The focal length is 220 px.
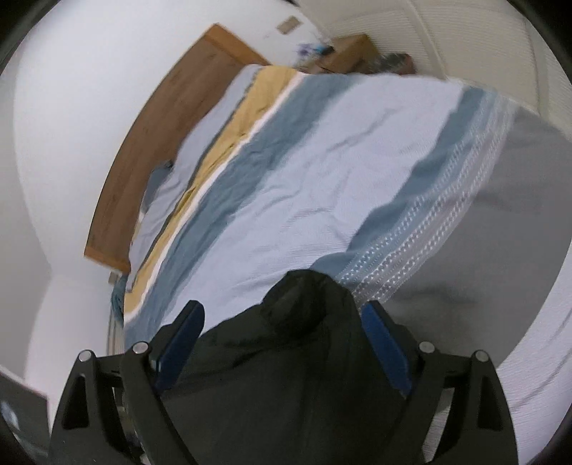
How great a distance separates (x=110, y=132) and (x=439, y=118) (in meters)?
1.506

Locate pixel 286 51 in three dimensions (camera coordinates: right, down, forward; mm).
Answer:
(20, -1163, 977)

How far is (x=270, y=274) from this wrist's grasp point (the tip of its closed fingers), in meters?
0.259

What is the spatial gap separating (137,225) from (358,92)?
4.656 ft

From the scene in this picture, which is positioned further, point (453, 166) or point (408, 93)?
point (408, 93)

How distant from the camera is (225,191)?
2.257 feet

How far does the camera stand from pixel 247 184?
0.588 m

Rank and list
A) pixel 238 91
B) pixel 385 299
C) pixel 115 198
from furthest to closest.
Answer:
pixel 115 198
pixel 238 91
pixel 385 299

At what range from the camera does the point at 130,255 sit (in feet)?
3.968

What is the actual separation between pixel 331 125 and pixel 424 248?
35.7 cm

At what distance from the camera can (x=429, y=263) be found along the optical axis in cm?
20.5

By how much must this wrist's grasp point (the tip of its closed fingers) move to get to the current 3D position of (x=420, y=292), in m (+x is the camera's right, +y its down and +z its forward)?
(0.149, 0.019, 0.071)

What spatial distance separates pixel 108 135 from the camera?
0.895 meters

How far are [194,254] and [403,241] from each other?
0.611 metres

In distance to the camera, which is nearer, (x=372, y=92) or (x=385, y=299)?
(x=385, y=299)

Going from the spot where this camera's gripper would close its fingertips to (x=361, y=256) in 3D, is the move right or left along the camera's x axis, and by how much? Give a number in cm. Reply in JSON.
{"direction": "right", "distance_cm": 9.9}

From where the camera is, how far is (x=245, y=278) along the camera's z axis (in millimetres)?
433

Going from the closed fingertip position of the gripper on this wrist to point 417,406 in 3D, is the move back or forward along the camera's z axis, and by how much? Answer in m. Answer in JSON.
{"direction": "back", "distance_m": 0.089}

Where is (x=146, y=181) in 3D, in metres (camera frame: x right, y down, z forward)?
(-0.863, -0.372, 1.159)

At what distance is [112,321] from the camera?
1.446 metres

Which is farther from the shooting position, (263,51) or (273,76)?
(263,51)

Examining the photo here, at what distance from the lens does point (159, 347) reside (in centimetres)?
6.8

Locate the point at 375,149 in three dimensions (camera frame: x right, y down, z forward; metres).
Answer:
(0.158, -0.156, 0.330)

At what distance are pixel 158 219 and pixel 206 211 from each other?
0.514 metres

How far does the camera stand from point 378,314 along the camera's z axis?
0.094 m

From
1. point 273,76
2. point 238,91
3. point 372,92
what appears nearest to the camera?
point 372,92

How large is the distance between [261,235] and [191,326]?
364 millimetres
